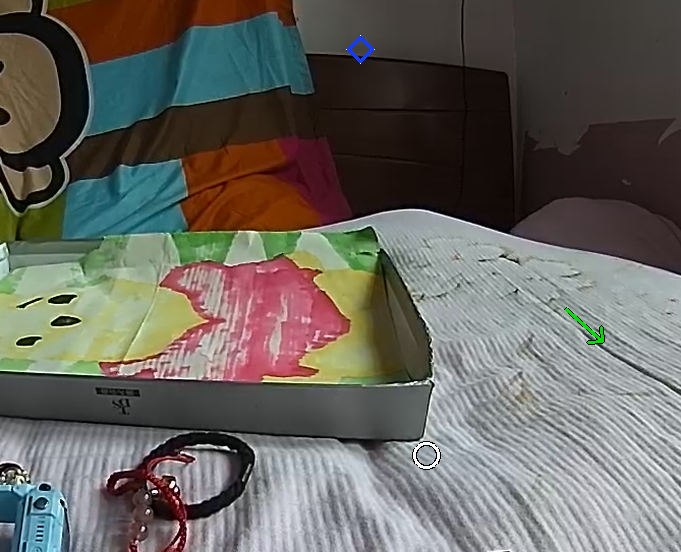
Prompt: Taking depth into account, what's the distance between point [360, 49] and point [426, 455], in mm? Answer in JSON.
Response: {"value_mm": 1666}

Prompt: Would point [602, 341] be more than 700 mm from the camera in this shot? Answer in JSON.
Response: {"value": false}

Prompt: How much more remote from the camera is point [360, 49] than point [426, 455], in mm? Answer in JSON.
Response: {"value_mm": 1485}

